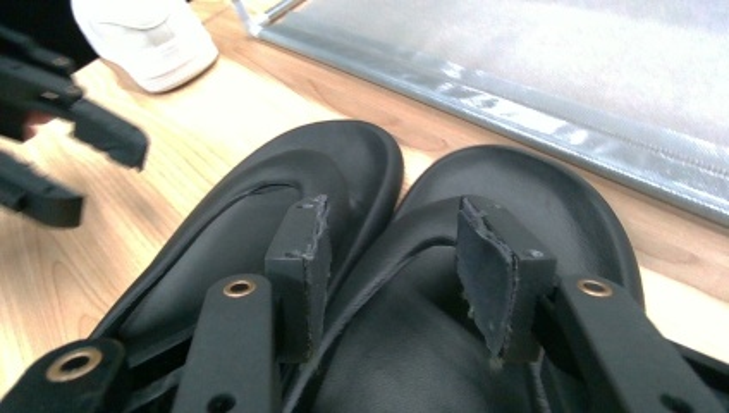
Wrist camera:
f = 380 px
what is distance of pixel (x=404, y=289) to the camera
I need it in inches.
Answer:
6.5
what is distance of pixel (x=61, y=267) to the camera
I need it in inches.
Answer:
9.8
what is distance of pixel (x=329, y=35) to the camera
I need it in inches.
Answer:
13.3
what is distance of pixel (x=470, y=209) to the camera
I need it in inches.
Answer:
3.8
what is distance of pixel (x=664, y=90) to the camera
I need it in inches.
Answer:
8.7
